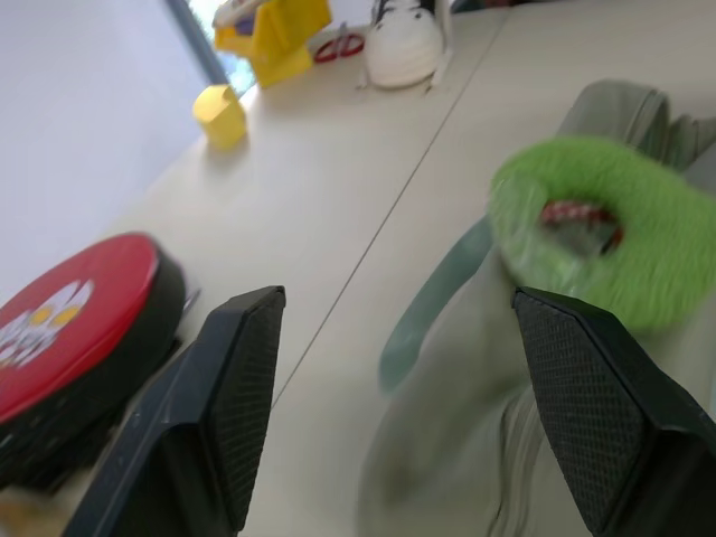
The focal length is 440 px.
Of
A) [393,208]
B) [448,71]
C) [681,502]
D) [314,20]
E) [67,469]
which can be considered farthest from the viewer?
[314,20]

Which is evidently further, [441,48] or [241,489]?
[441,48]

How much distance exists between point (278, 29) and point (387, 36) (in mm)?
187

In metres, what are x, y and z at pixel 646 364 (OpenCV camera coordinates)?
(0.044, 0.014, 0.067)

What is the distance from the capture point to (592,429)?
7.0 cm

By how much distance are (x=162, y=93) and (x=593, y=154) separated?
0.922 m

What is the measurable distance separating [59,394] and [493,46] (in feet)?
1.991

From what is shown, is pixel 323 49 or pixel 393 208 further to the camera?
pixel 323 49

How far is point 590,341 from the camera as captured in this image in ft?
0.234

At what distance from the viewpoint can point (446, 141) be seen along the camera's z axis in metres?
0.465

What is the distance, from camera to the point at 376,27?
1.895 ft

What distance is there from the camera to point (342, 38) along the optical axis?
28.93 inches

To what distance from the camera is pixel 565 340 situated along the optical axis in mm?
79

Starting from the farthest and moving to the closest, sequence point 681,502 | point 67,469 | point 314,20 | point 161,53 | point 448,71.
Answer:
point 161,53
point 314,20
point 448,71
point 67,469
point 681,502

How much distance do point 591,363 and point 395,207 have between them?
0.357 metres

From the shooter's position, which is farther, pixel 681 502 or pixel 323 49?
pixel 323 49

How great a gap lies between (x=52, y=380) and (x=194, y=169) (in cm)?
38.4

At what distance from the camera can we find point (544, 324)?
8.9 centimetres

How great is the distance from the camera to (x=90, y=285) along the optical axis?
14.67 inches

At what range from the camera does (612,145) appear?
0.552 feet

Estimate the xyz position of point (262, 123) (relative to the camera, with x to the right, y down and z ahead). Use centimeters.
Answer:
(-14.2, -21.7, 64.3)

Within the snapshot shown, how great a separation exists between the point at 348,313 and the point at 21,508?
0.253m

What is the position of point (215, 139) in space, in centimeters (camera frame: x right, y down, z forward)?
(-20.3, -18.8, 62.0)
